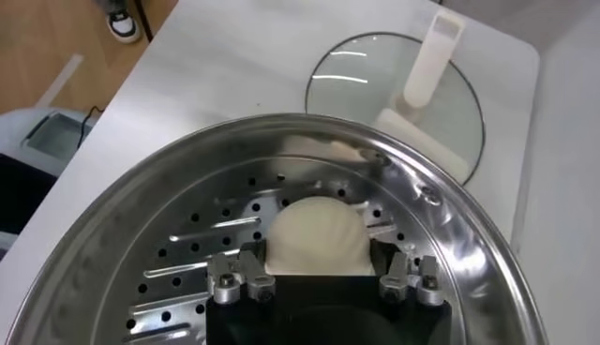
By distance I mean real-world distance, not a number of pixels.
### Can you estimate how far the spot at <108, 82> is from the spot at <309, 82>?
It's about 110.7 cm.

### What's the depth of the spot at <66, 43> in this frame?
I'd say 124.1 cm.

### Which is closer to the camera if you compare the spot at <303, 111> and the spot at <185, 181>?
The spot at <185, 181> is in front.

